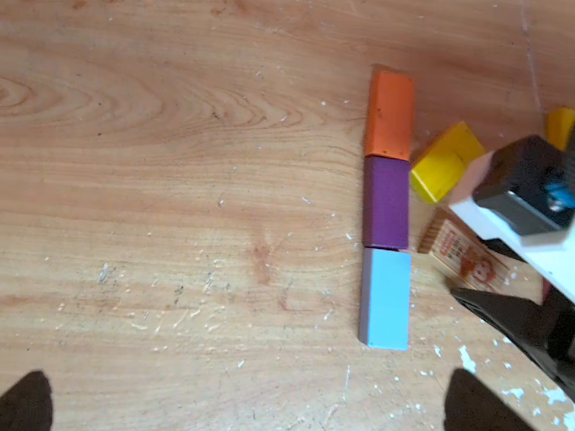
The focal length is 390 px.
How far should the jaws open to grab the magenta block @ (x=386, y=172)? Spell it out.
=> thirty-two millimetres
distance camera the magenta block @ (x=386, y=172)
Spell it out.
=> two hundred eighty millimetres
